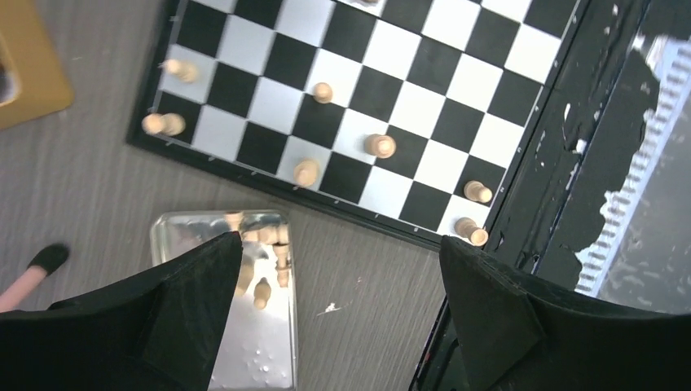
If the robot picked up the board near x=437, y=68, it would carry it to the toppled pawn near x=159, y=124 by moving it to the left in the frame.
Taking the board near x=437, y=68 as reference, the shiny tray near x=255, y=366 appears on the left side in the photo.
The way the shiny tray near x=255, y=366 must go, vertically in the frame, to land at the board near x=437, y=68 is up.
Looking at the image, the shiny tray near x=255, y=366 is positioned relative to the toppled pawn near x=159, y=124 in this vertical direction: down.
